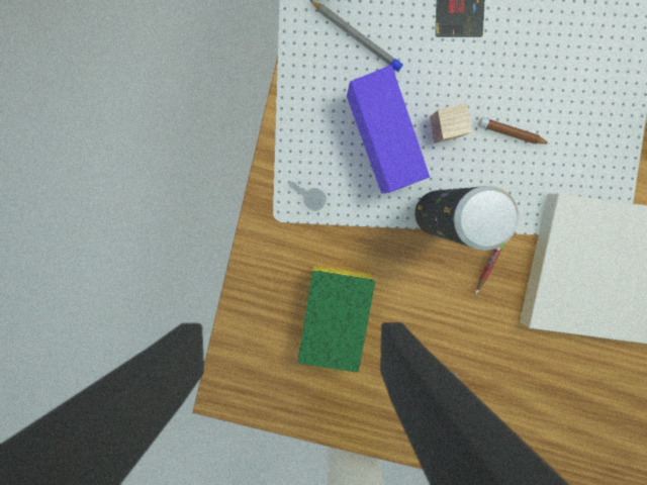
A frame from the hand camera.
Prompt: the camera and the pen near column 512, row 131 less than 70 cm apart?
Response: Yes

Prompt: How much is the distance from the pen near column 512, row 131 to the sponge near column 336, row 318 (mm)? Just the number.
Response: 291

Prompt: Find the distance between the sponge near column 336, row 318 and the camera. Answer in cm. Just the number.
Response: 40.0

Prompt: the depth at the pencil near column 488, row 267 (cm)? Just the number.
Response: 41.6

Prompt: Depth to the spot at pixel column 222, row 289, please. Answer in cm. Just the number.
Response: 42.8

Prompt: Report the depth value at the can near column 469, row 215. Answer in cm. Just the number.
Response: 28.4

